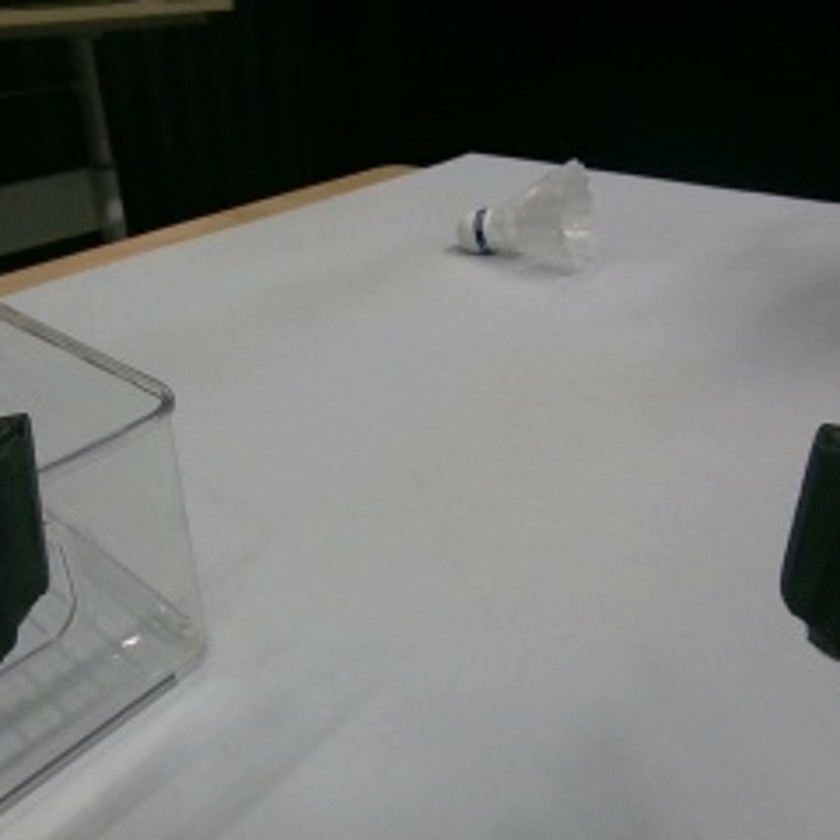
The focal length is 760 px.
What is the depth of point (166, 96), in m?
1.773
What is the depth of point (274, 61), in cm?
184.8
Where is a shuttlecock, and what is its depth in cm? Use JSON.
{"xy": [530, 218], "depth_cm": 46.0}
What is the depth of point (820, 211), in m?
0.544
